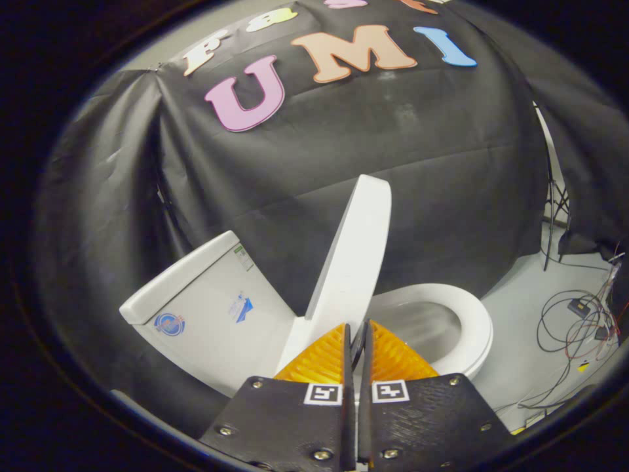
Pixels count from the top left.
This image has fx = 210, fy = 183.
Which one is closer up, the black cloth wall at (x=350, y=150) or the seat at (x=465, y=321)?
Looks like the seat.
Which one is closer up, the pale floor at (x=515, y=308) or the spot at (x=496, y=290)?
Looks like the pale floor at (x=515, y=308).
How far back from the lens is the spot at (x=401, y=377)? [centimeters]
The spot at (x=401, y=377) sits about 7.0 centimeters away.
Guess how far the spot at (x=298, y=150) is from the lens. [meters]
The depth is 0.644 meters.
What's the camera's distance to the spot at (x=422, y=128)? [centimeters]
51.7 centimeters.
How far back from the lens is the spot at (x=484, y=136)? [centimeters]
Estimated at 45.9 centimeters.
